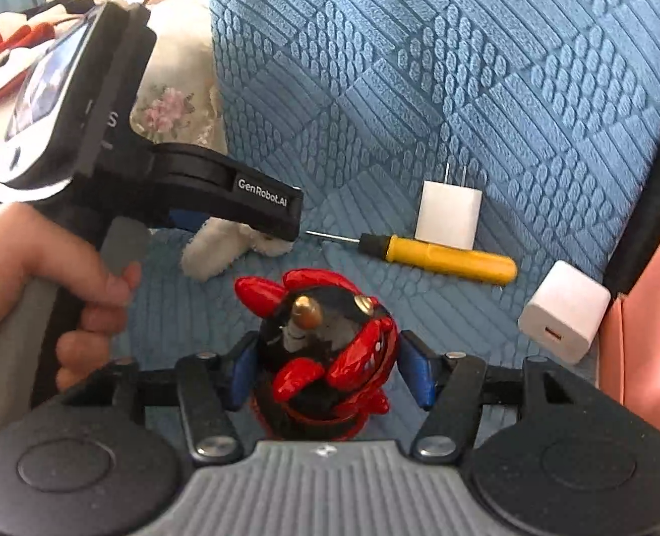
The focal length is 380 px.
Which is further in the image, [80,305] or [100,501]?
[80,305]

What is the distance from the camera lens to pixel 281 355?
114 millimetres

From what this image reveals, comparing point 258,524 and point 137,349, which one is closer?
point 258,524

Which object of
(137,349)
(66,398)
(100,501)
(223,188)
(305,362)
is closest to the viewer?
(100,501)

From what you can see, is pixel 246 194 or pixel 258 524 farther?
pixel 246 194

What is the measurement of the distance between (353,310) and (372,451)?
6.1cm

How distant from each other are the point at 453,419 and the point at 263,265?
0.842ft

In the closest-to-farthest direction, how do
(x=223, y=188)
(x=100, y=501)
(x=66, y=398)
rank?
1. (x=100, y=501)
2. (x=66, y=398)
3. (x=223, y=188)

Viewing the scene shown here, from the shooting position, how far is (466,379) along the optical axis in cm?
8.2

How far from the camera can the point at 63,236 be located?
11.4cm

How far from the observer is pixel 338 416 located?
0.12 meters

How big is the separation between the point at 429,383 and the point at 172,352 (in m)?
0.22

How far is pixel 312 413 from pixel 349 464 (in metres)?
0.06

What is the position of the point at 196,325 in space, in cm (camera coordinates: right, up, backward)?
(-10.4, -4.5, -27.6)

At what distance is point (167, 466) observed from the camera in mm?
52

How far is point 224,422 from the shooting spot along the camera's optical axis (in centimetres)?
6.4

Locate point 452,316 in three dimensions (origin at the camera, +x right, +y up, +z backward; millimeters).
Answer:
(86, -34, -252)

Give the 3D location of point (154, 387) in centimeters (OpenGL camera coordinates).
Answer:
(-4.2, -2.9, -7.9)

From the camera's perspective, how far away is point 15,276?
9.9 centimetres

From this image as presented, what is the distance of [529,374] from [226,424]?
0.225 ft

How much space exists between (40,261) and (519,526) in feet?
0.51

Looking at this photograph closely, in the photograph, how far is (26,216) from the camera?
0.10 m

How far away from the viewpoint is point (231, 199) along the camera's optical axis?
0.511 feet
